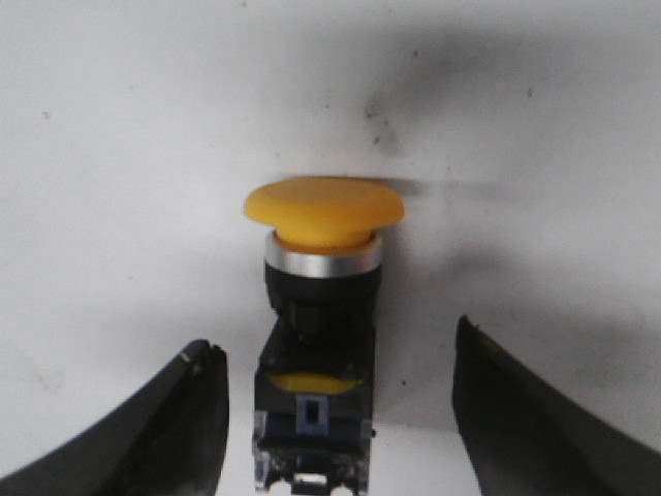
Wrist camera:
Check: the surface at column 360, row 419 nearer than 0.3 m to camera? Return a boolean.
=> true
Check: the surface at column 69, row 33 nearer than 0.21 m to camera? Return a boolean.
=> true
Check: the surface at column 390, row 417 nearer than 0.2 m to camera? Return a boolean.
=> true
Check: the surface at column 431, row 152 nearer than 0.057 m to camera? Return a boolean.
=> false
